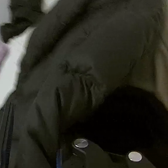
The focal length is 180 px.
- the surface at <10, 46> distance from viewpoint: 947 mm
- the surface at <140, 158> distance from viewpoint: 81 mm
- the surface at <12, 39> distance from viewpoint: 1004 mm
